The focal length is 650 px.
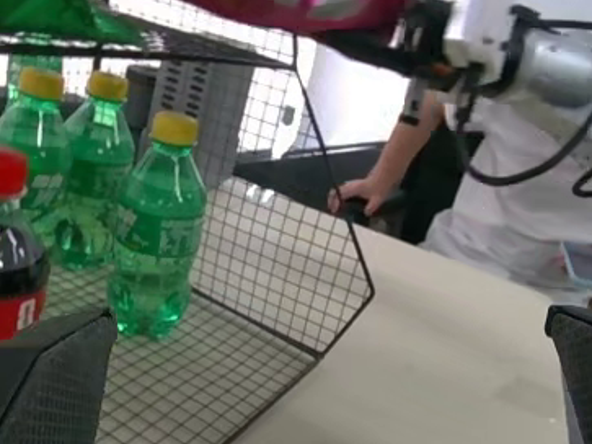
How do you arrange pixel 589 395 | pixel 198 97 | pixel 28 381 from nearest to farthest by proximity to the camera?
pixel 28 381 < pixel 589 395 < pixel 198 97

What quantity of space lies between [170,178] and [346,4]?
0.503 ft

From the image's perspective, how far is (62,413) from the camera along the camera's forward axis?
7.8cm

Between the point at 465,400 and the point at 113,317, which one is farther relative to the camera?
the point at 465,400

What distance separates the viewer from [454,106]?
0.441 m

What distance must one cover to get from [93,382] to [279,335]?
1.411 feet

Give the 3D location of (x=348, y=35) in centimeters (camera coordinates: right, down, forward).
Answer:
(3.2, -11.5, 40.6)

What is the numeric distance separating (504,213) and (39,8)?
1.049 meters

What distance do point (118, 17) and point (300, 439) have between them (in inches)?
10.64

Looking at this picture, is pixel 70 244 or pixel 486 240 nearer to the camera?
pixel 70 244

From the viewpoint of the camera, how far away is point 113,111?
49.3cm

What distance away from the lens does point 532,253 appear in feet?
3.851

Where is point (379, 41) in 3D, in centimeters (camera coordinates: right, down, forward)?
(5.1, -11.1, 40.8)

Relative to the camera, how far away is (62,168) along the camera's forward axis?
0.445 metres

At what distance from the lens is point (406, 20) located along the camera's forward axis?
15.82 inches

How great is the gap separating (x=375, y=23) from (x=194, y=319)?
0.849ft

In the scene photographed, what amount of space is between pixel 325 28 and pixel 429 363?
304mm

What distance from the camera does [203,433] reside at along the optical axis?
38.4 centimetres

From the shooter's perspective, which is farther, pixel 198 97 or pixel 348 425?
pixel 198 97

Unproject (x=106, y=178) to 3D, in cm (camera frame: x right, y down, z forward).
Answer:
(-14.5, -3.3, 49.0)

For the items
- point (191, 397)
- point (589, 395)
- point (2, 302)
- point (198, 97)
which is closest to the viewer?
point (589, 395)

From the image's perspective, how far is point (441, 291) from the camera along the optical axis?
2.378ft

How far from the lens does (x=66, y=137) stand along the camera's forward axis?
1.492 feet
